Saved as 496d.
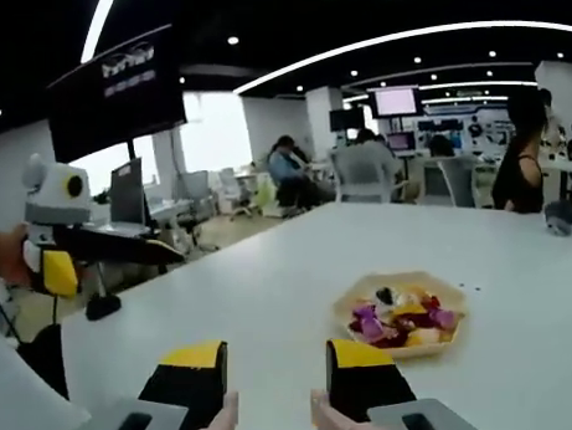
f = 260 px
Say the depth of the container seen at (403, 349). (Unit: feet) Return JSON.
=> {"estimate_ft": 0.9}
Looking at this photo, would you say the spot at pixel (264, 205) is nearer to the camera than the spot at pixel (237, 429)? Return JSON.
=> {"estimate": false}
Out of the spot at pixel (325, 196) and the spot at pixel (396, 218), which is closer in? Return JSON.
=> {"estimate": "spot at pixel (396, 218)"}
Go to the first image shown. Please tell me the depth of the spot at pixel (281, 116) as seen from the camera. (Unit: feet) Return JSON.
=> {"estimate_ft": 19.5}
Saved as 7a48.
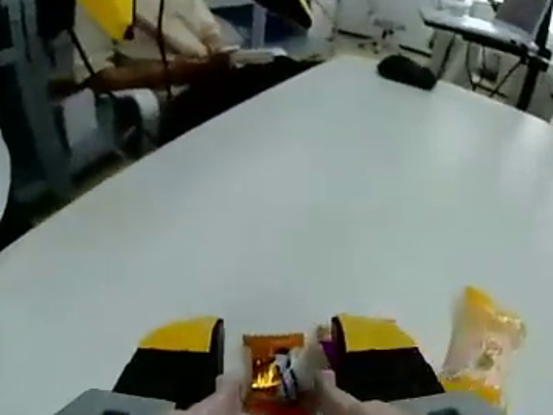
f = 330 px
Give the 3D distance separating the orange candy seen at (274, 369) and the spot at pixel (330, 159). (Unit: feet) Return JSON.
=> {"estimate_ft": 0.6}
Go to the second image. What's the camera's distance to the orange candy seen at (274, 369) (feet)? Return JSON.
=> {"estimate_ft": 0.4}
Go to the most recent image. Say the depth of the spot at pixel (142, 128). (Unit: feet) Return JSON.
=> {"estimate_ft": 2.2}
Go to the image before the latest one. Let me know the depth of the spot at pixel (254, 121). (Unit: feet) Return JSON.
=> {"estimate_ft": 18.1}
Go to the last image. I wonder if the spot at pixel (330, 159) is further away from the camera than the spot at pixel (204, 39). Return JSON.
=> {"estimate": false}
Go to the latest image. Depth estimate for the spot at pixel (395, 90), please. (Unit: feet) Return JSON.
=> {"estimate_ft": 1.4}
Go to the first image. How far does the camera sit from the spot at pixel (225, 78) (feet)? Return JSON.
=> {"estimate_ft": 15.8}
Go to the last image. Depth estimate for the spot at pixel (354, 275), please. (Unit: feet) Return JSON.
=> {"estimate_ft": 0.6}
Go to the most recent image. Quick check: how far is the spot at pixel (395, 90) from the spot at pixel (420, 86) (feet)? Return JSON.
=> {"estimate_ft": 0.2}
